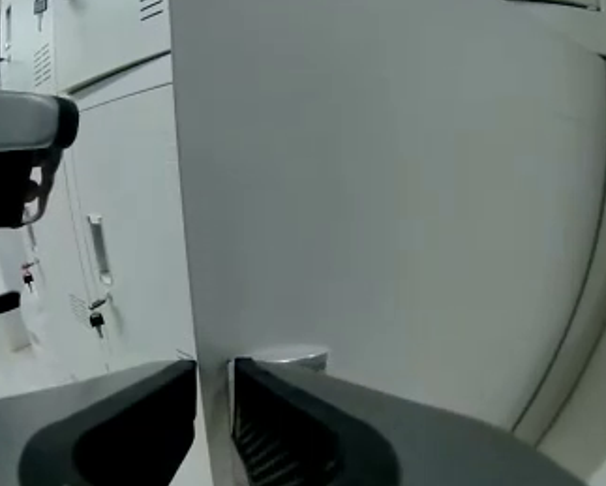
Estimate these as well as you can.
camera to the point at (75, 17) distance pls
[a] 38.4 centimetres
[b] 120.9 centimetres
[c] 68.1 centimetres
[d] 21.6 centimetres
[d]
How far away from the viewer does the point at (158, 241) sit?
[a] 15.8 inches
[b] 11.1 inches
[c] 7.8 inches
[b]
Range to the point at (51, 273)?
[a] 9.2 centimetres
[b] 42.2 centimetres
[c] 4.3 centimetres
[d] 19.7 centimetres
[b]
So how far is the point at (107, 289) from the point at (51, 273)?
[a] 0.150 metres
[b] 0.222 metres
[b]
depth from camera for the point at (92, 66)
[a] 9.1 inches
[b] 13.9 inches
[a]
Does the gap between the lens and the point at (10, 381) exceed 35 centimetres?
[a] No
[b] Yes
[b]
